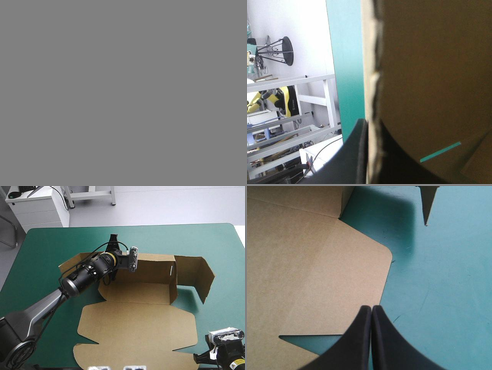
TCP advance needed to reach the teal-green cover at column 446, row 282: 12.2 centimeters
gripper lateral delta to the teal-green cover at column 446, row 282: 9.8 centimeters right
